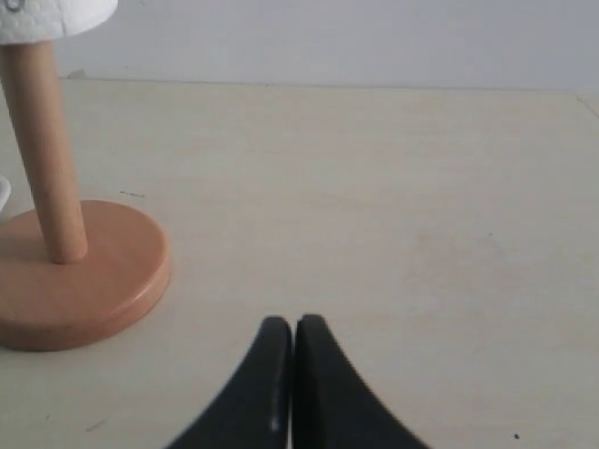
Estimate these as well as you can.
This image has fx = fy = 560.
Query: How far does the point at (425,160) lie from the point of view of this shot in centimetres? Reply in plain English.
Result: The point at (425,160) lies at roughly 53.1 cm from the camera.
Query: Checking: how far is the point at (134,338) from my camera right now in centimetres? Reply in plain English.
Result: The point at (134,338) sits 34.2 cm from the camera.
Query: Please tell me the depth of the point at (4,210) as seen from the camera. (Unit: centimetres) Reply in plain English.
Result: From the lens, the point at (4,210) is about 43.7 cm away.
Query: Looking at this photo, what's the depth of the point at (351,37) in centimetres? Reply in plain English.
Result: The distance between the lens and the point at (351,37) is 62.7 cm.
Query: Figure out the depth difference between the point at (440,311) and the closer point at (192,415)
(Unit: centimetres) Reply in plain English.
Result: The distance from the camera to the point at (440,311) minus the distance to the point at (192,415) comes out to 6.9 cm.
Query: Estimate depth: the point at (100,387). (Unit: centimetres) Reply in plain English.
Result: The point at (100,387) has a depth from the camera of 31.4 cm.
